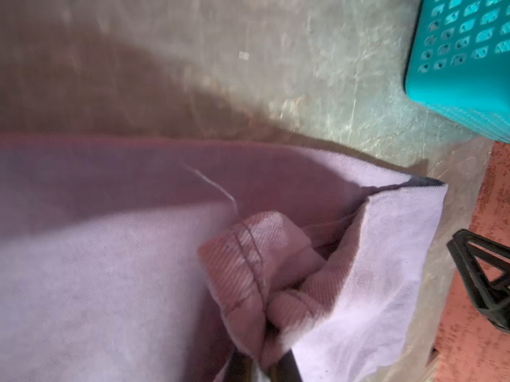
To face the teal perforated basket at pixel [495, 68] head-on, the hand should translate 158 mm to the right and 93 mm up.
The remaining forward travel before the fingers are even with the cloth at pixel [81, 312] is 6 mm.
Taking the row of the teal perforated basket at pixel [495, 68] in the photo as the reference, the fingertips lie below it.
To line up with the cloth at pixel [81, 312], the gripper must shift left.
